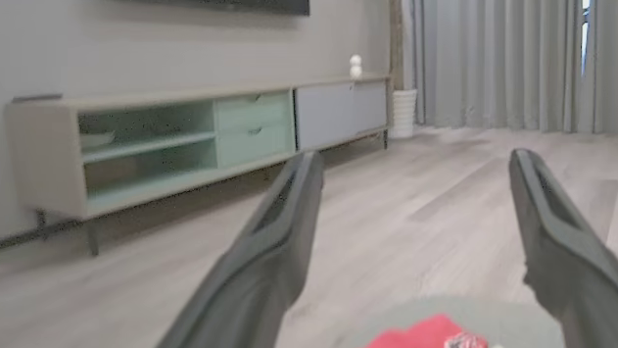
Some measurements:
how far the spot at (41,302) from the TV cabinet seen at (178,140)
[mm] I'd say 707 millimetres.
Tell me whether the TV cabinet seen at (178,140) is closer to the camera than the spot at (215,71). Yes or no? yes
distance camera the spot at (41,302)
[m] Looks like 1.486 metres.
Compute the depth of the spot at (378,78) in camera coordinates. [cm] Depth: 297.8 centimetres.
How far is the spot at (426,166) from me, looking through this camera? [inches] Roughly 103.7 inches from the viewpoint.
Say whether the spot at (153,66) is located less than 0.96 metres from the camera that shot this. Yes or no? no
